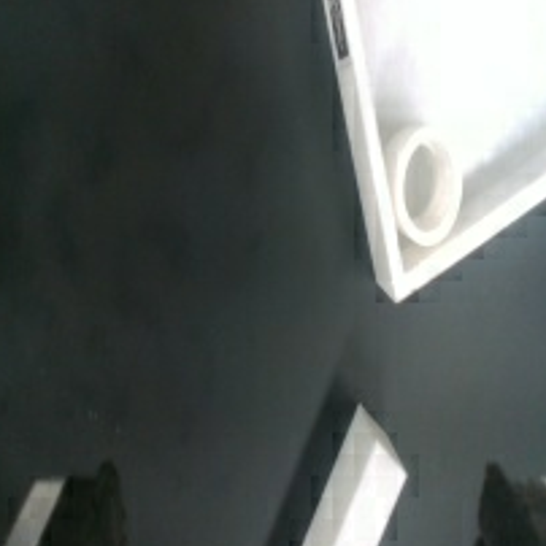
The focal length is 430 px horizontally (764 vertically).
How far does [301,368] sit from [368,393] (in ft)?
0.133

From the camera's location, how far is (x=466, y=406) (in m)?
0.252

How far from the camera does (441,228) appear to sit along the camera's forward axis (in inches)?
8.10

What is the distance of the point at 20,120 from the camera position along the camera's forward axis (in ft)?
0.696

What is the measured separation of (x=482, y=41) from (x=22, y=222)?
243mm

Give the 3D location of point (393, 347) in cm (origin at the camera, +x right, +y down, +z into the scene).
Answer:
(6.9, 2.4, 24.4)

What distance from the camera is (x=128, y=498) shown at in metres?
0.237

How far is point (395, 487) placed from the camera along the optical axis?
0.220m

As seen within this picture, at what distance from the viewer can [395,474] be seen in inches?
8.64

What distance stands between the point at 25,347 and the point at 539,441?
0.295m

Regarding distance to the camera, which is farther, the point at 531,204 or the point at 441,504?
the point at 441,504

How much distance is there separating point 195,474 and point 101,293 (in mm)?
76

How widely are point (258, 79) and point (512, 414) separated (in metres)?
0.186

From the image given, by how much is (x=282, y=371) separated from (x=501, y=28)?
15.5cm

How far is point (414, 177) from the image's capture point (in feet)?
0.747

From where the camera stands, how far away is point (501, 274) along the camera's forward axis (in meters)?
0.246

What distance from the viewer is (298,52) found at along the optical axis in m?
0.222

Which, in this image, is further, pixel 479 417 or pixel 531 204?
pixel 479 417

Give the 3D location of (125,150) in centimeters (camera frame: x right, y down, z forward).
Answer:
(-7.5, -3.5, 21.8)

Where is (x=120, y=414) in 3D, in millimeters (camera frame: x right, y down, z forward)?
(-83, 43, 232)
